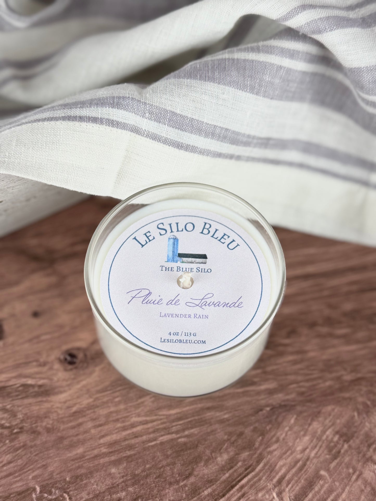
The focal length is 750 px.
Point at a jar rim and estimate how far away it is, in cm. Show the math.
Location: (183, 185)
Opposite edges: (85, 257), (285, 279)
Size in the image = √((285 − 85)² + (279 − 257)²) = 201 px
True size ≈ 7.5 cm
Distance = focal length × true size / size in the image = 750 × 7.5 / 201 = 28.0 cm
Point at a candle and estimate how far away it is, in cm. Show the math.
Location: (184, 286)
Opposite edges: (176, 395), (190, 183)
Size in the image = √((190 − 176)² + (395 − 183)²) = 212 px
True size ≈ 8.0 cm
Distance = focal length × true size / size in the image = 750 × 8.0 / 212 = 28.3 cm
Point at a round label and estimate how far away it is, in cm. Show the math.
Location: (172, 305)
Opposite edges: (100, 281), (268, 284)
Size in the image = √((268 − 100)² + (284 − 281)²) = 168 px
True size ≈ 6.3 cm
Distance = focal length × true size / size in the image = 750 × 6.3 / 168 = 28.1 cm
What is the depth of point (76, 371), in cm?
30.4
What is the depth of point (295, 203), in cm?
33.5
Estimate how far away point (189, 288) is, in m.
0.282
